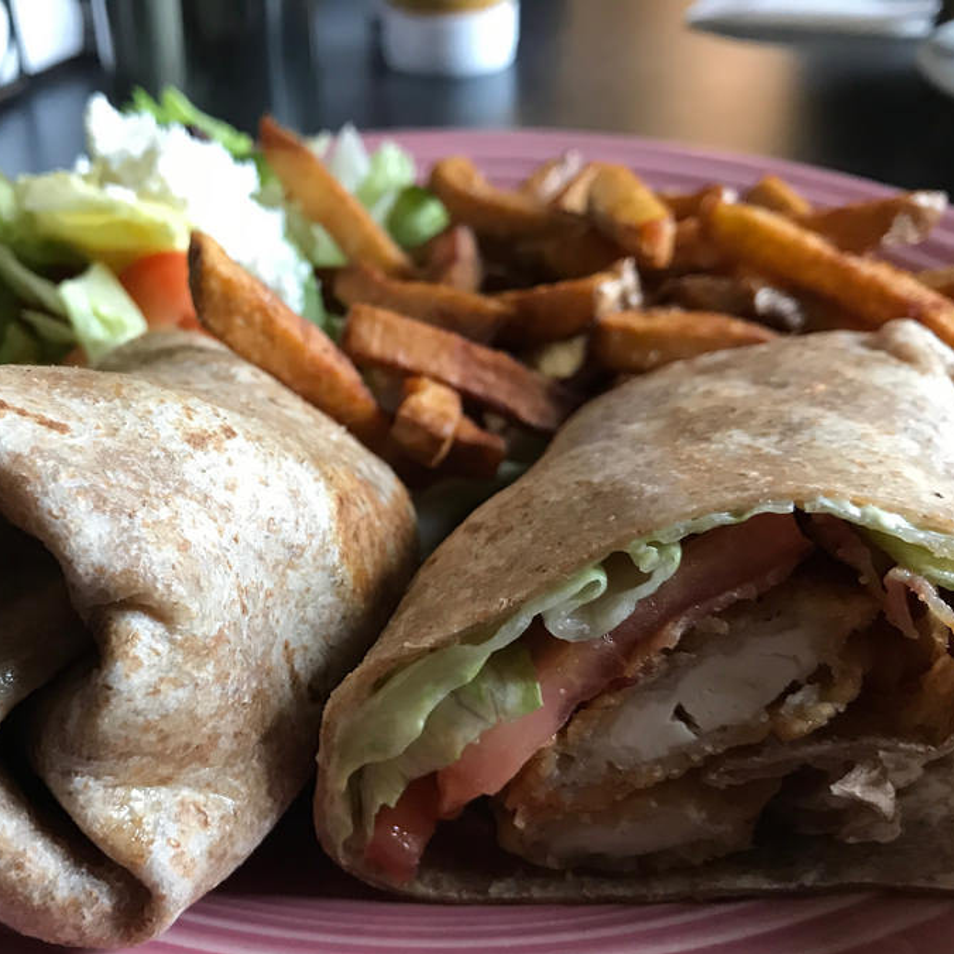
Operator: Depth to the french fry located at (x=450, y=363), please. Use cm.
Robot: Approximately 30.2 centimetres.
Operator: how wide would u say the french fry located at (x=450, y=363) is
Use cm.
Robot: It measures about 0.9 centimetres.
